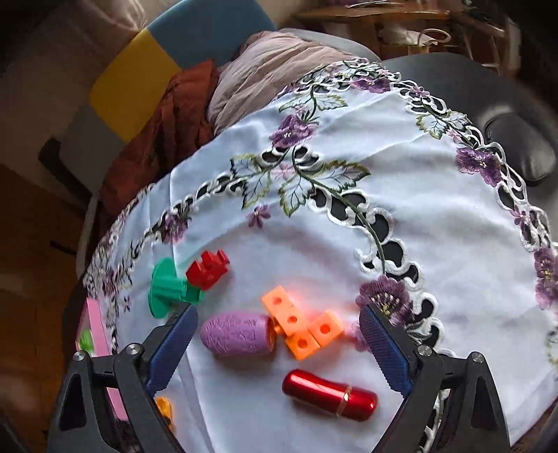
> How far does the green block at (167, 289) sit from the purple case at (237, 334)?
approx 0.098 metres
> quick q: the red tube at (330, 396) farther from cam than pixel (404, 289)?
No
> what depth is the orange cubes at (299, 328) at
Maybe 0.150 metres.
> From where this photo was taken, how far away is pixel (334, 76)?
Estimated at 0.263 metres.
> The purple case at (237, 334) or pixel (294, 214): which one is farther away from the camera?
Pixel (294, 214), I'd say.
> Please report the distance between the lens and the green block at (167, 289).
It's 0.205 metres away.
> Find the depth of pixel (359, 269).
Pixel (359, 269) sits about 0.164 metres away.
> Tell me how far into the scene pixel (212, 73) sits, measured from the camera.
Approximately 0.459 metres.
